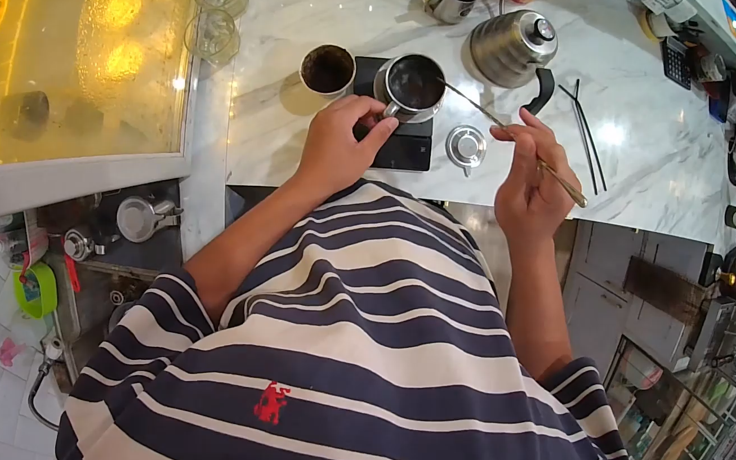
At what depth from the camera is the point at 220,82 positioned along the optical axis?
519 mm

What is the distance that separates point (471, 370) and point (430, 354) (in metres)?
0.031

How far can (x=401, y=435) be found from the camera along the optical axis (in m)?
0.161

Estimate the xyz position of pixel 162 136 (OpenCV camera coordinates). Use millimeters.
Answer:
(-293, -140, 425)

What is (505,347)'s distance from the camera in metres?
0.242

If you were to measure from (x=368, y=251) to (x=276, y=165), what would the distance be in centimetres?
32.0

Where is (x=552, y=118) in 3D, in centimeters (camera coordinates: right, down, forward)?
(36.3, -21.9, 58.2)

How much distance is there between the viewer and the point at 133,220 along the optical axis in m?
0.451

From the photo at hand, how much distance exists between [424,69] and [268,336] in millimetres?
342

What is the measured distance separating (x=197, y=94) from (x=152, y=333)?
0.431m

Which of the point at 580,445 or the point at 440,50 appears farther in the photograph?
the point at 440,50

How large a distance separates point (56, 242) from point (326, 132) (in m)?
0.677

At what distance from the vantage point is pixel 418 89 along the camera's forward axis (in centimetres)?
40.2

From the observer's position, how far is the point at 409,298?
0.850 feet

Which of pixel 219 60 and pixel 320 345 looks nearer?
pixel 320 345

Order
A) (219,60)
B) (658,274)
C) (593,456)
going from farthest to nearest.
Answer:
(658,274), (219,60), (593,456)

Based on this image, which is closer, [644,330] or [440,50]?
[440,50]

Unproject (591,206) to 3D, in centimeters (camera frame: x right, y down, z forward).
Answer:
(47.0, -5.3, 61.5)

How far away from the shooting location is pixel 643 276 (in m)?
0.990

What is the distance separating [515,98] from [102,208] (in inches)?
31.84

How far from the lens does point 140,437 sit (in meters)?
0.138

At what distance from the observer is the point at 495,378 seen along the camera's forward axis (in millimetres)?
205

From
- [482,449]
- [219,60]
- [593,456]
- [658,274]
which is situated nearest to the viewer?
[482,449]
